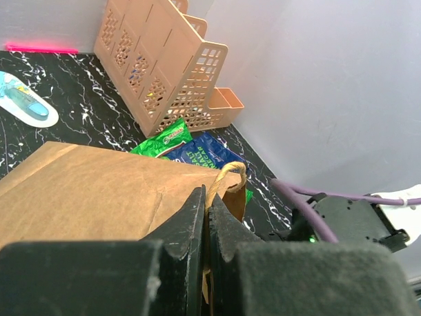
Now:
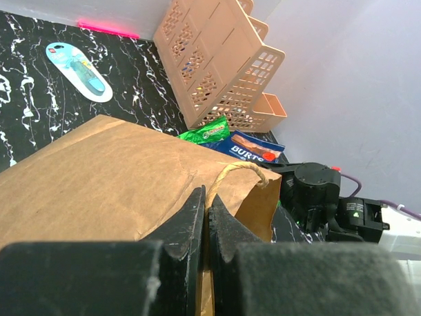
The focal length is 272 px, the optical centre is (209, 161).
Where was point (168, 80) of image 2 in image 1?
[117, 91]
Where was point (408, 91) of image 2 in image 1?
[351, 64]
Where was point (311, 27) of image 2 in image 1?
[251, 15]
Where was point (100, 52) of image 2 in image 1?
[37, 74]
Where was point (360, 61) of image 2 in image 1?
[303, 41]
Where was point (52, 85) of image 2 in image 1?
out of view
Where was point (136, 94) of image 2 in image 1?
[85, 112]
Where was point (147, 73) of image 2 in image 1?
[93, 88]
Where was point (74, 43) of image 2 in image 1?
[6, 69]
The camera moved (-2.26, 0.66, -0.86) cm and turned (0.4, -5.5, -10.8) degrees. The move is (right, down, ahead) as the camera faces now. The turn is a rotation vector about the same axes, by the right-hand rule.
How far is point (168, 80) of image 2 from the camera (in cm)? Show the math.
In image 1: (117, 91)
Lens distortion: small
Corrected for the turn = (117, 91) rotated by (-0.4, 5.5, 10.8) degrees = (159, 82)
Shift in x = 159 - 168 = -9 px, too small to triangulate
Depth ≈ 72.7 cm
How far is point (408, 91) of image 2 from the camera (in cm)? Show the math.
In image 1: (351, 64)
Lens distortion: small
Corrected for the turn = (351, 64) rotated by (-0.4, 5.5, 10.8) degrees = (402, 93)
Shift in x = 402 - 408 = -6 px, too small to triangulate
Depth ≈ 65.1 cm
